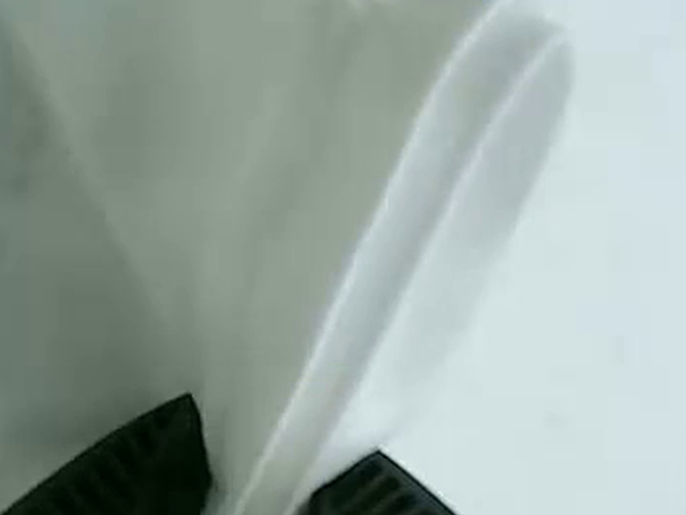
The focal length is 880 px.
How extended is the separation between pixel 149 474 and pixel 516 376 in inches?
6.03

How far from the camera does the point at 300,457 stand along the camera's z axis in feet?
0.387

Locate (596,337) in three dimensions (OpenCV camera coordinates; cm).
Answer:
(7.4, 2.4, 26.3)

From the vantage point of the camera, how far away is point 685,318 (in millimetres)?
282

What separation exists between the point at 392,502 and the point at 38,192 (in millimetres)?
95

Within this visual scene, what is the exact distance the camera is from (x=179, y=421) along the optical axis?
4.91 inches

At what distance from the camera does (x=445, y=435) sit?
9.14 inches

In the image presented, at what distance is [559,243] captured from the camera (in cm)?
25.8

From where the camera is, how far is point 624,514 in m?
0.263

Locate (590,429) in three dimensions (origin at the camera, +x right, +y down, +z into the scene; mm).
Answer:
(71, 50, 259)

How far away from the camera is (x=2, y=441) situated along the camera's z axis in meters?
0.165

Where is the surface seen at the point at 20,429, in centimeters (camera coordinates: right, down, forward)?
(-6.2, 3.3, 16.5)

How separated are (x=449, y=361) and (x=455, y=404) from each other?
0.45 inches

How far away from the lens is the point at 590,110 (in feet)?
0.882

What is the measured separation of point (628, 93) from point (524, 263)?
67 mm

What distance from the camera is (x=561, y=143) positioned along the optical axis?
0.857 ft

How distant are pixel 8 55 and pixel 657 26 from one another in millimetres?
204
